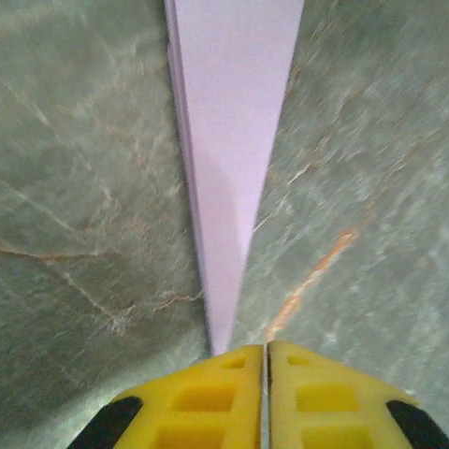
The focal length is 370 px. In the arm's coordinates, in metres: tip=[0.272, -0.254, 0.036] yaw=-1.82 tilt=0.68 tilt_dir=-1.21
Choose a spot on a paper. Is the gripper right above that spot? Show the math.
Paper: pixel (231, 47)
Going straight down, the gripper lands at: (220, 332)
Gap right in the picture ≈ 0.005 m
Gap up in the picture ≈ 0.087 m
Picture right, in the arm's axes = (cos(yaw), sin(yaw)) = (cos(-1.82), sin(-1.82)) = (-0.247, -0.969)
Picture up, in the arm's axes = (-sin(yaw), cos(yaw)) = (0.969, -0.247)
Move = gap right · picture right + gap up · picture up = 0.005 · (-0.247, -0.969) + 0.087 · (0.969, -0.247) = (0.083, -0.026) m
Target = tip + move = (0.272, -0.254) + (0.083, -0.026) = (0.355, -0.280) m
Distance to move = √(0.083² + (-0.026)²) = 0.087 m
Lined up (within 0.02 m)? 0.087 ≥ 0.02, so no
